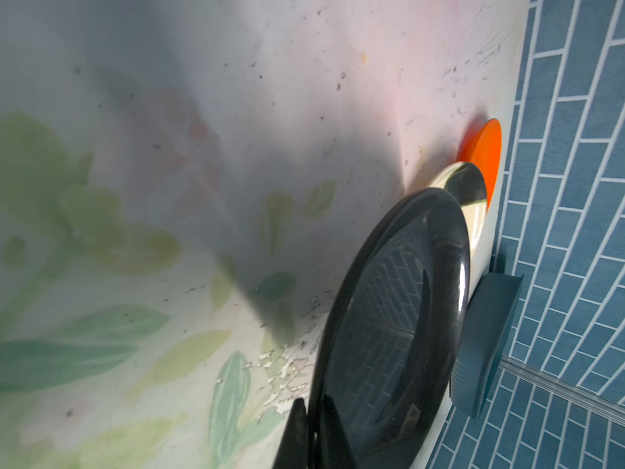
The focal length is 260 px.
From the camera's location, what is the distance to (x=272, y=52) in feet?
0.376

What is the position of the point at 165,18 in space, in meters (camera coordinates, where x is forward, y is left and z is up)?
(0.086, 0.045, 0.061)

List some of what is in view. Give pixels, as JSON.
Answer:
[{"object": "black plate", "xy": [392, 317]}]

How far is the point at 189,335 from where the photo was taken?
0.109 metres

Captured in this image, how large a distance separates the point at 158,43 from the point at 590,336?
0.942m

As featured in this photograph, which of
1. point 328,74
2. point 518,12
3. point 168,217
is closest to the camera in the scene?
point 168,217

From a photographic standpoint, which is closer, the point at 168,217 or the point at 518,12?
the point at 168,217

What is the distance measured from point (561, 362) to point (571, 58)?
0.733 meters

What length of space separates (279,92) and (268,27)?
0.021m

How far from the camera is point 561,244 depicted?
0.547 m

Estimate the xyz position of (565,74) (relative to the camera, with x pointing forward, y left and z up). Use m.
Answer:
(0.413, -0.376, 0.221)

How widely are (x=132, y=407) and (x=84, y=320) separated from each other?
0.131ft

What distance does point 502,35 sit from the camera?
0.327m

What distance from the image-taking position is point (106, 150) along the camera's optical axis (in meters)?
0.080

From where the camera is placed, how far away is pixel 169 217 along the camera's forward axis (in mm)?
96

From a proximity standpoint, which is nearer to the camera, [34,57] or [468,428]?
[34,57]

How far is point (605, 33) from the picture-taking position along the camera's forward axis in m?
0.372

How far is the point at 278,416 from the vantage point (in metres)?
0.163
